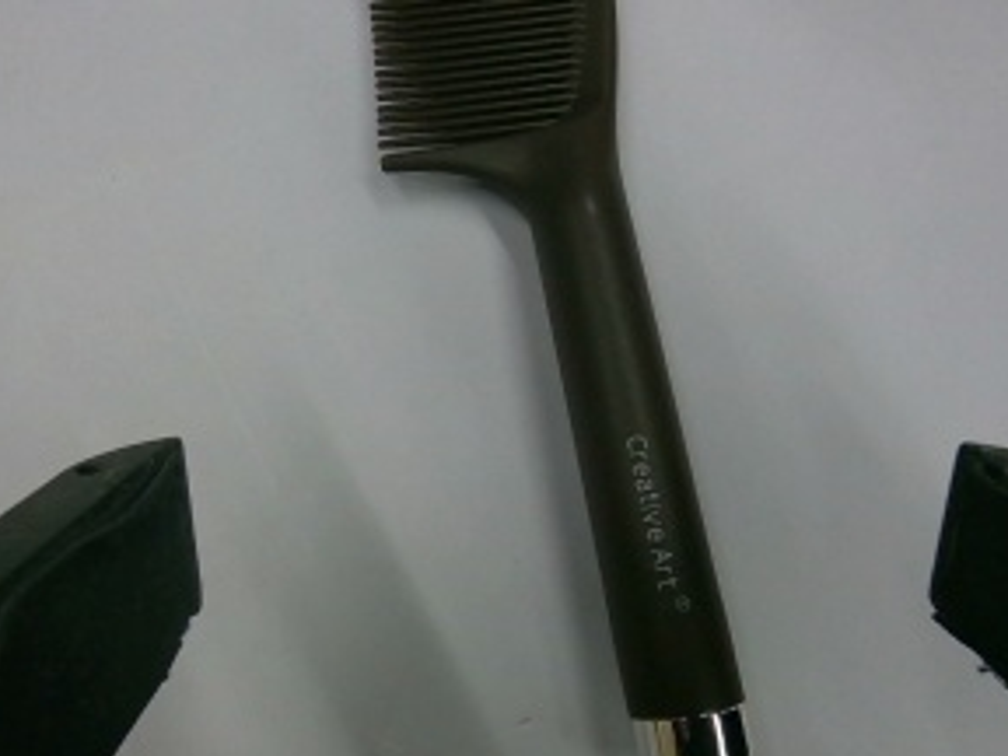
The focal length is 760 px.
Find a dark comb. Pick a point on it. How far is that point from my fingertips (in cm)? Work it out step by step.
Where the fingertips would meet: at (559, 463), depth ≈ 11.2 cm
Dark comb: at (477, 57), depth ≈ 14.9 cm
Forward = object depth - fingertip depth = 14.9 - 11.2 = 3.7 cm
Right of the fingertips ≈ -1.3 cm
Down from the fingertips ≈ -7.7 cm
Straight-line distance = sqrt(forward^2 + right^2 + down^2) = sqrt(3.7^2 + (-1.3)^2 + (-7.7)^2) = 8.6 cm
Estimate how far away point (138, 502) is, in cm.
7.4
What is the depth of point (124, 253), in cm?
14.1
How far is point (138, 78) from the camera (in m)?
0.149
